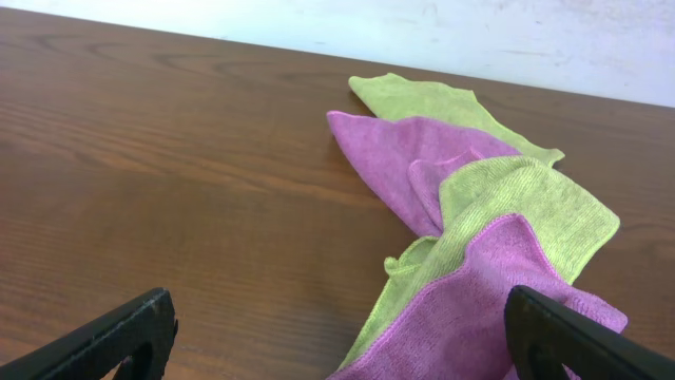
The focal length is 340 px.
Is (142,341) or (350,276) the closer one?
(142,341)

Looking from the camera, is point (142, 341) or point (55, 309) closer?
point (142, 341)

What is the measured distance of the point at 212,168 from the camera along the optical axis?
0.34 m

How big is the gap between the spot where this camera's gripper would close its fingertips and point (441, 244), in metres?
0.14

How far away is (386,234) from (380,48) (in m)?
0.38

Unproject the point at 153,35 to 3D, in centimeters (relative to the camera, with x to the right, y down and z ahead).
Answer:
(-30.1, -25.5, 56.4)

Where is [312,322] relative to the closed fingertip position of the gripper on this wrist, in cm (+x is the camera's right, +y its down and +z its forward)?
(-1.5, 5.8, 14.3)

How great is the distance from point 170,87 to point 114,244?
0.846ft

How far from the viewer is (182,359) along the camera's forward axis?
8.35 inches

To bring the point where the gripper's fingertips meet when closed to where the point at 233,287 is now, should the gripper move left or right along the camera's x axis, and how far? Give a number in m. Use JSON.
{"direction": "left", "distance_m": 0.074}

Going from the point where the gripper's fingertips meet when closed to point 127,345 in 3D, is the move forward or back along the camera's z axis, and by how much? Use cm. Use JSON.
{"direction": "back", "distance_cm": 2.0}

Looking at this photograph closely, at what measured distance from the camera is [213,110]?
1.373ft

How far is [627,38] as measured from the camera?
0.50 meters

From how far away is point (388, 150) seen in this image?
35.1 centimetres

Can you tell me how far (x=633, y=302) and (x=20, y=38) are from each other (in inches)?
31.95

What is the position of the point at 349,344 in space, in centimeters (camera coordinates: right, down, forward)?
(1.0, 10.5, 23.0)

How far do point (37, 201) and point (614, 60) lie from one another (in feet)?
2.48

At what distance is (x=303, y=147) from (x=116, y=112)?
223 mm

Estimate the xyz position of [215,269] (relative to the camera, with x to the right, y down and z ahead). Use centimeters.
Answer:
(-9.1, 6.2, 26.1)

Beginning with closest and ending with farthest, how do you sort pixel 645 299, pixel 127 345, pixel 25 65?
pixel 127 345 < pixel 645 299 < pixel 25 65

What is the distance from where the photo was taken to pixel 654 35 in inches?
19.54

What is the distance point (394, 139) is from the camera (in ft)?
1.19

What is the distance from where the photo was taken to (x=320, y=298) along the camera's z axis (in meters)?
0.25

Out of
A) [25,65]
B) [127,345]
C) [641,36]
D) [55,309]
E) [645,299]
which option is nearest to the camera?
[127,345]

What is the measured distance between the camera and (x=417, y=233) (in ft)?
0.98

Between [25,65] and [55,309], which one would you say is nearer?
[55,309]

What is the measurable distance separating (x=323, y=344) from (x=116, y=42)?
0.56 meters
